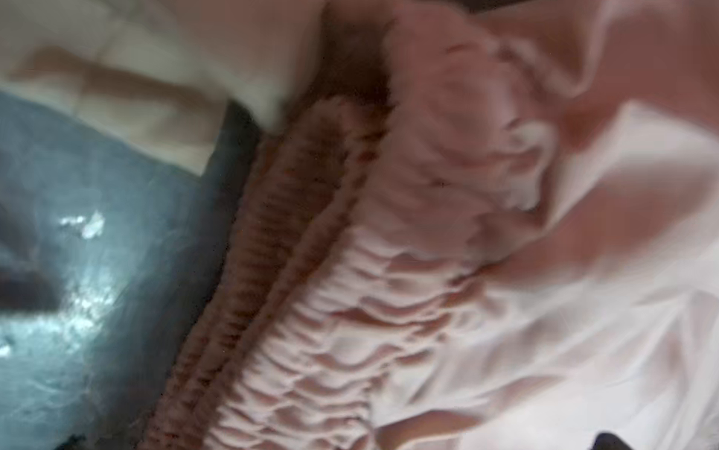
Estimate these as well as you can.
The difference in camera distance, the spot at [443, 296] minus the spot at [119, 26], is two centimetres.
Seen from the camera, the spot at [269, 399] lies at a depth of ten centimetres.
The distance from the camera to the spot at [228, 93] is nine centimetres.
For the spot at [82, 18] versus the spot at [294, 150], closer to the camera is the spot at [82, 18].
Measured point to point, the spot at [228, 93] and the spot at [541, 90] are six centimetres apart.
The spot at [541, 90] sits ten centimetres from the camera.
